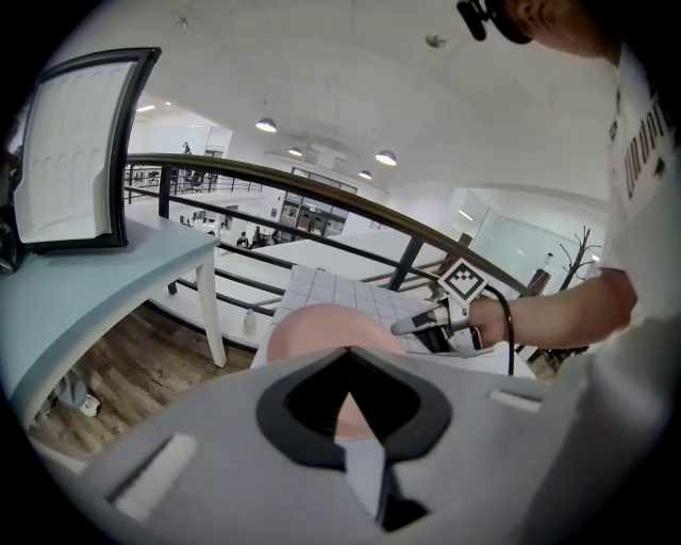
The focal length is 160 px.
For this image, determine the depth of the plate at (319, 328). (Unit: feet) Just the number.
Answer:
1.0
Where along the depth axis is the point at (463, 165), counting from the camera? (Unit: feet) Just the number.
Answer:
7.2
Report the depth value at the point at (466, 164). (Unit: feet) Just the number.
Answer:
7.0
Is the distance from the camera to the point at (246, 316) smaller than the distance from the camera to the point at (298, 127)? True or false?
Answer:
true
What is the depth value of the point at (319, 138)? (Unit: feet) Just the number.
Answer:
14.5
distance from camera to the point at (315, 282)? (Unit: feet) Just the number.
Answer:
1.6
